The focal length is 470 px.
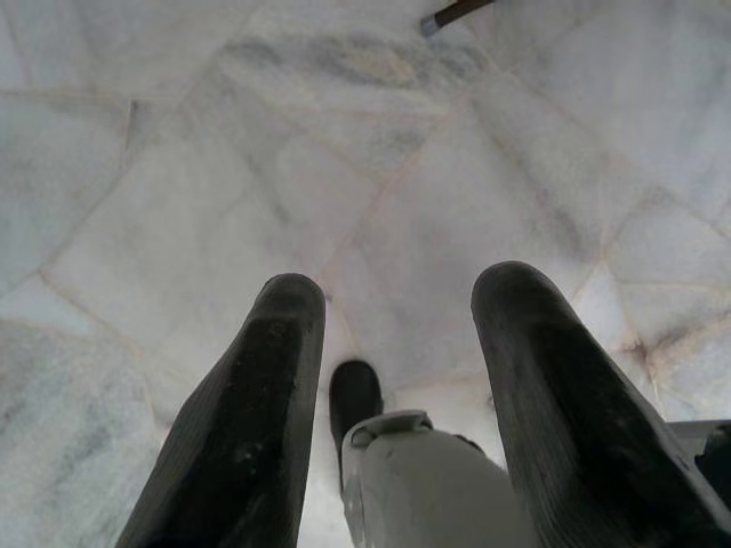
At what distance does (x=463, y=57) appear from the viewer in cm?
68.0

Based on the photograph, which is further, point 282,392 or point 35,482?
point 35,482

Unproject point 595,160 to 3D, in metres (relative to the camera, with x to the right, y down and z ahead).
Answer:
(0.334, -0.173, 0.682)

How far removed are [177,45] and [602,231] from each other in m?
0.675

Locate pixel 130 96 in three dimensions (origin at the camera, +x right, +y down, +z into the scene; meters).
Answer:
(-0.342, -0.258, 0.653)

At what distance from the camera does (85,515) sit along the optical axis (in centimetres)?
59.7

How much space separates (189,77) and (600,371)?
0.727 meters

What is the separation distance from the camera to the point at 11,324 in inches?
24.26

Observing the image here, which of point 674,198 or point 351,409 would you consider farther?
point 674,198

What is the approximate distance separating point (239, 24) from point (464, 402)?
63.0 cm

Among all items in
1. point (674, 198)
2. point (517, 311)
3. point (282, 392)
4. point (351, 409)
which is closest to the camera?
point (282, 392)

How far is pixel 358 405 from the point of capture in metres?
0.595

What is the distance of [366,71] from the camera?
2.198 ft

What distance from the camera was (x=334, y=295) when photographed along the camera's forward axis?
2.094 ft

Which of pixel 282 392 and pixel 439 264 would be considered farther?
pixel 439 264

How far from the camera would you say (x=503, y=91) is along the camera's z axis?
680 mm

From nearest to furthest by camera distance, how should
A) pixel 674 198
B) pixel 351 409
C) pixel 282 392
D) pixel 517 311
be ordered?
pixel 282 392 → pixel 517 311 → pixel 351 409 → pixel 674 198

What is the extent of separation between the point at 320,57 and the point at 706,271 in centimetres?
65.0

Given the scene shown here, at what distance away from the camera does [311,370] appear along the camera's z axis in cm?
7.4

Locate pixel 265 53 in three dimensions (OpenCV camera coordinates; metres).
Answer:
(-0.152, -0.325, 0.666)

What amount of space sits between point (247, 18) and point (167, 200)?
0.955 ft

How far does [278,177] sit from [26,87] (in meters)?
0.380

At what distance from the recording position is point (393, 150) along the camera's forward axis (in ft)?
2.172
